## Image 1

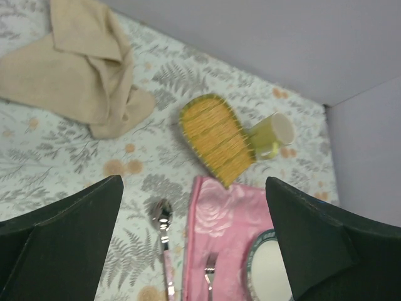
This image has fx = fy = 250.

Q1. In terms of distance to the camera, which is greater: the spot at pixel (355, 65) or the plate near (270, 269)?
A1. That's the spot at pixel (355, 65).

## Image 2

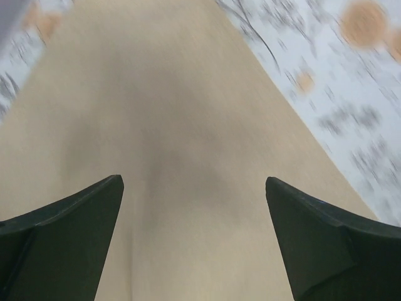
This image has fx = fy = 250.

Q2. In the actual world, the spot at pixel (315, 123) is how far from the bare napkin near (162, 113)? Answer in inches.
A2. ~5.1 in

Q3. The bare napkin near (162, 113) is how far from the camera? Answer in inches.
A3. It's roughly 8.2 in from the lens.

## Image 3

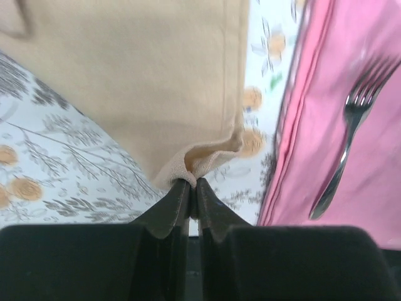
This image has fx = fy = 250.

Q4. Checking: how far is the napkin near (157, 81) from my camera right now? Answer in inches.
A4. About 7.4 in from the camera.

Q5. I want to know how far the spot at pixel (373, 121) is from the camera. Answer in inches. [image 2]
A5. I'd estimate 8.1 in.

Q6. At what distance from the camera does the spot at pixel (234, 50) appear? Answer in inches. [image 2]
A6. Roughly 7.9 in from the viewpoint.

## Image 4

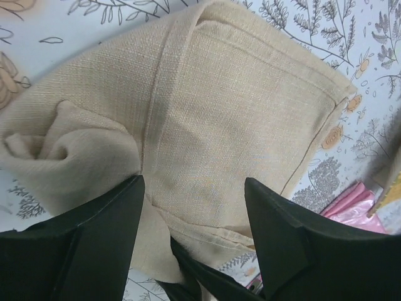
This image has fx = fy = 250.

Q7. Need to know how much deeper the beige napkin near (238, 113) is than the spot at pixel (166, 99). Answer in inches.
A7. About 1.4 in.

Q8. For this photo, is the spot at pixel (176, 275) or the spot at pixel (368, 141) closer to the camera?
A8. Closer: the spot at pixel (176, 275)

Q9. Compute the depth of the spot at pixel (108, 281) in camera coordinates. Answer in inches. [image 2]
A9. 8.7 in, roughly.

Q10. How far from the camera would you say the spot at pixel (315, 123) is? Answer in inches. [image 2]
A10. 8.1 in, roughly.

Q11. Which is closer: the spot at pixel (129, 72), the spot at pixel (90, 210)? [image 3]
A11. Going with the spot at pixel (129, 72).

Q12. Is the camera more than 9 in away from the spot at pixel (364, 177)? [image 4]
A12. yes

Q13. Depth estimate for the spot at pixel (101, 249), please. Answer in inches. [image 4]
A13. Somewhere near 3.4 in.

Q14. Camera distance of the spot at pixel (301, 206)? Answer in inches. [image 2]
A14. Roughly 4.0 in from the viewpoint.

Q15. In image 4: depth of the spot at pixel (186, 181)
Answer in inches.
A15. Roughly 7.1 in from the viewpoint.

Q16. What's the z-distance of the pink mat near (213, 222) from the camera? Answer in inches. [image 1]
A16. The camera is 21.0 in from the pink mat near (213, 222).

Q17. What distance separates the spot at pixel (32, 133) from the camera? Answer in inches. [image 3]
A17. Approximately 8.2 in.

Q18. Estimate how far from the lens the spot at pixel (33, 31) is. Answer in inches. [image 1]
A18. It's about 18.1 in away.

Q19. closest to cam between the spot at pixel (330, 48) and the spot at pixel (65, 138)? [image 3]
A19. The spot at pixel (330, 48) is nearer the lens.

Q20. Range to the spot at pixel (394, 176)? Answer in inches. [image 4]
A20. 12.5 in from the camera.

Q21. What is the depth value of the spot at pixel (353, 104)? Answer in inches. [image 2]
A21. It's 8.0 in away.

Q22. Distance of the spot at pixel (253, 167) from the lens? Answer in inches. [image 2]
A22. Looks like 8.3 in.

